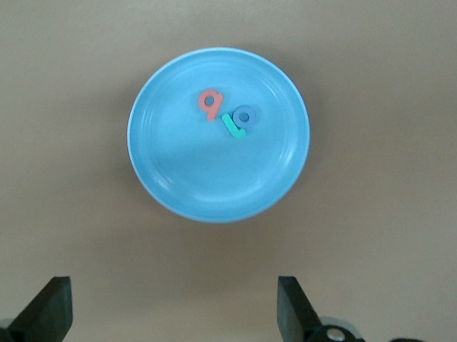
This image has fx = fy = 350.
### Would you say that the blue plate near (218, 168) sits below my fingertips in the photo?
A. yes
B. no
B

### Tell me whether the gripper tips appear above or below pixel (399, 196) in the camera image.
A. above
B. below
B

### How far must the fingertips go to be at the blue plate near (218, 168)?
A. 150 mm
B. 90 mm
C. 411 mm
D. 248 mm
D

